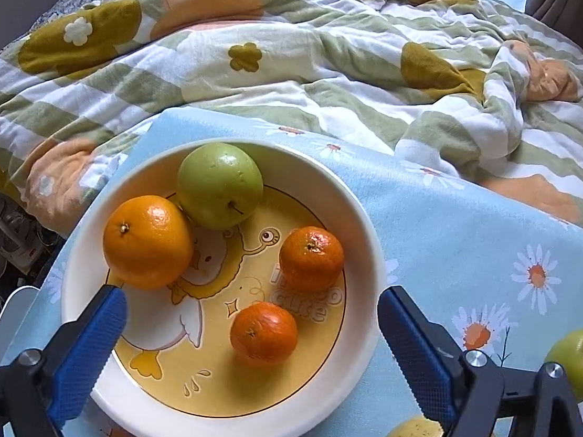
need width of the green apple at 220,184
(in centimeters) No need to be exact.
approx. 5 cm
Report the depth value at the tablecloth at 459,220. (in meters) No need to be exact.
approx. 0.20 m
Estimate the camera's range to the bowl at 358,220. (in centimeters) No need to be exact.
approx. 18 cm
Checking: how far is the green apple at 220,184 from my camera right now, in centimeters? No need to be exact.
approx. 19 cm
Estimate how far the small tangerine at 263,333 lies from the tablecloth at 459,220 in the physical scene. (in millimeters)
approx. 163 mm
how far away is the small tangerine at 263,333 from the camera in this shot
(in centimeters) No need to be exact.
approx. 15 cm
